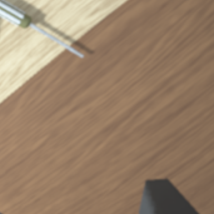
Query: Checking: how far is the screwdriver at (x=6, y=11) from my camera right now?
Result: The camera is 11.5 inches from the screwdriver at (x=6, y=11).
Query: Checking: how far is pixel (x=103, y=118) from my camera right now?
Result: The camera is 15.1 inches from pixel (x=103, y=118).
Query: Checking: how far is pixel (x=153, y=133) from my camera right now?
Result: The camera is 16.0 inches from pixel (x=153, y=133).
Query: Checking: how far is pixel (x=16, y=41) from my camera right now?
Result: The camera is 12.7 inches from pixel (x=16, y=41).
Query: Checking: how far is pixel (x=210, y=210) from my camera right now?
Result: The camera is 19.7 inches from pixel (x=210, y=210).
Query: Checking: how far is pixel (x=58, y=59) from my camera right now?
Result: The camera is 13.4 inches from pixel (x=58, y=59).
